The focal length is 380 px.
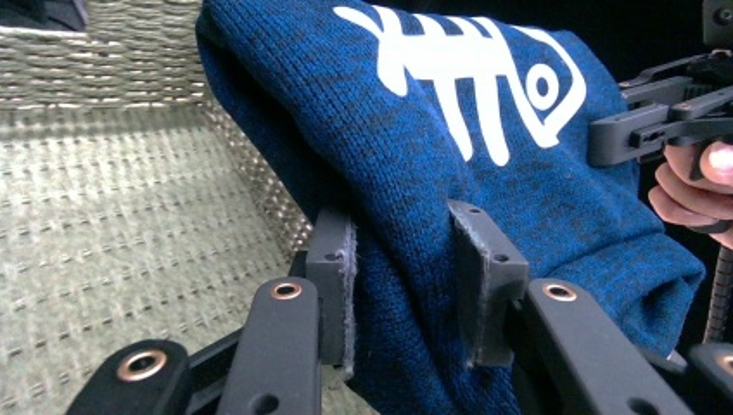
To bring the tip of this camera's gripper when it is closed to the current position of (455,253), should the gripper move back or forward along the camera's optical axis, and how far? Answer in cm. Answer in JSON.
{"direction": "back", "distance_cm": 2.3}

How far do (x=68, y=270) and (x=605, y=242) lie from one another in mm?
300

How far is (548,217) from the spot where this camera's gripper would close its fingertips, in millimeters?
68

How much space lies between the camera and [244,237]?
0.977 feet

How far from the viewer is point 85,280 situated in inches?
9.08

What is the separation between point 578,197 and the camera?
0.161 metres

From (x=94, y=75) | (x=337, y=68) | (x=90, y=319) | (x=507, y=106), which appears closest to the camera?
(x=337, y=68)

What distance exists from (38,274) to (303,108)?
23.8 cm

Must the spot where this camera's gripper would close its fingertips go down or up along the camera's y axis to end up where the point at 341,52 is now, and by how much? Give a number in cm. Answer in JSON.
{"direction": "up", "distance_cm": 4.2}

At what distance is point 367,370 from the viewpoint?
0.094m

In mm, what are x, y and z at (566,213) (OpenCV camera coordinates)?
(85, 3, 157)

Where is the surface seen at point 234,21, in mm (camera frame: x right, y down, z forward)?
(-28, -40, 80)

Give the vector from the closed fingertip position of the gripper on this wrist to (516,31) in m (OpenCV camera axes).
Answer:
(0.059, -0.087, 0.058)

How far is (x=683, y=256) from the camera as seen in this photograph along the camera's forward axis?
177 millimetres

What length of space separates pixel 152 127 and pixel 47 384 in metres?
0.213

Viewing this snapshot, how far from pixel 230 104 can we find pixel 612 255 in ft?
0.548

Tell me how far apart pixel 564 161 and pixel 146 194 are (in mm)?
283

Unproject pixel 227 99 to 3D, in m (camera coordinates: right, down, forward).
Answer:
(-0.036, -0.028, 0.097)

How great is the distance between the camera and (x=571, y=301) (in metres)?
0.064

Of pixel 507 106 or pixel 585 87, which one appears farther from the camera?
pixel 585 87

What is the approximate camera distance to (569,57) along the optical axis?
0.185 meters

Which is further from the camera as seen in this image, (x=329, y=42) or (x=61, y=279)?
(x=61, y=279)

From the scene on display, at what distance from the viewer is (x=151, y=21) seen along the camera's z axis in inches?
11.28

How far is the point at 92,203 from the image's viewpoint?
263 millimetres

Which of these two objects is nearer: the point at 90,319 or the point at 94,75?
the point at 90,319

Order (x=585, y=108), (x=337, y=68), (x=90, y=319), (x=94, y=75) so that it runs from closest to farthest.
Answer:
(x=337, y=68) < (x=585, y=108) < (x=90, y=319) < (x=94, y=75)

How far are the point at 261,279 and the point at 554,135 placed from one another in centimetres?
21.6
